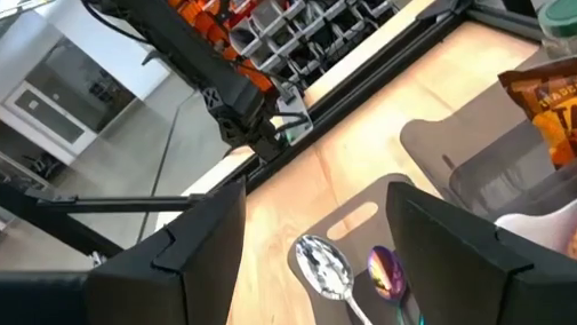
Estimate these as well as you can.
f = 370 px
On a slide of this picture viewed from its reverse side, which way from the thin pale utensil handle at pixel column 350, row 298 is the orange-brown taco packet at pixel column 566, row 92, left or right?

left

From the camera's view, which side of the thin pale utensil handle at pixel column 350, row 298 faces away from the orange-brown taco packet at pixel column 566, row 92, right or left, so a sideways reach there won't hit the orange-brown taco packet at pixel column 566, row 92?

left

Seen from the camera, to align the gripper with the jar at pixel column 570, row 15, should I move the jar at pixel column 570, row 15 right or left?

left

